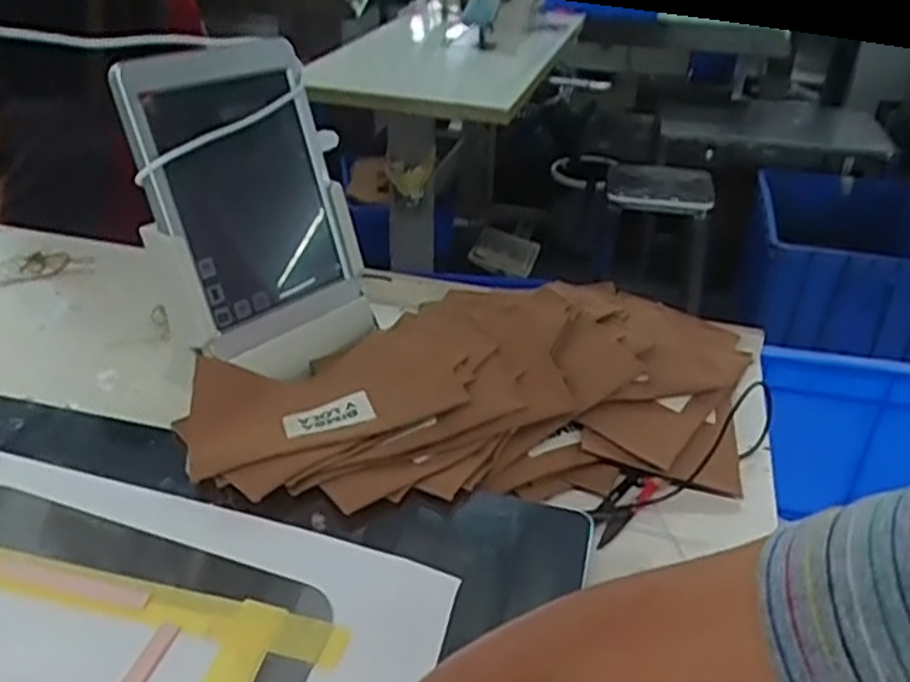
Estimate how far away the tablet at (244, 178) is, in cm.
60.2
